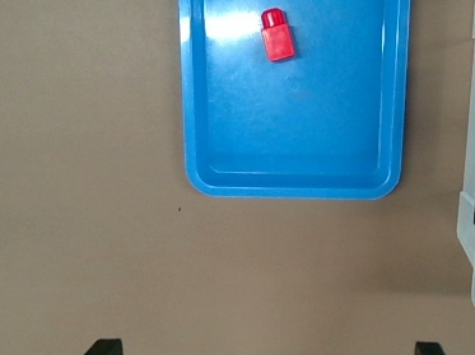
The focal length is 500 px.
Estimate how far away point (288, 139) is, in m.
0.62
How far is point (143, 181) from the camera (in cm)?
64.1
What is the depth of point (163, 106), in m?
0.62
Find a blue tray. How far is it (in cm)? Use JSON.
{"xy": [308, 125], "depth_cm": 61.7}
